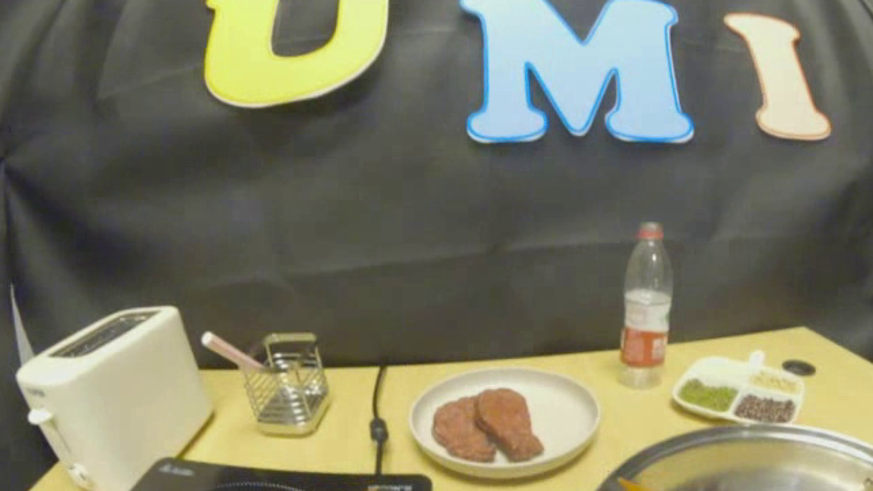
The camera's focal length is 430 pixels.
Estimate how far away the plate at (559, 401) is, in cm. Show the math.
Actual span ≈ 21.3 cm
Opposite edges: (409, 422), (598, 422)
Span in the image = 598 − 409 = 189 px
Depth = focal length × actual span / span in the image = 430 × 21.3 / 189 = 48.5 cm
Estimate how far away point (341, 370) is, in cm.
64.8
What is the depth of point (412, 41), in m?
0.51
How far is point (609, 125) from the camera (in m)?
0.57
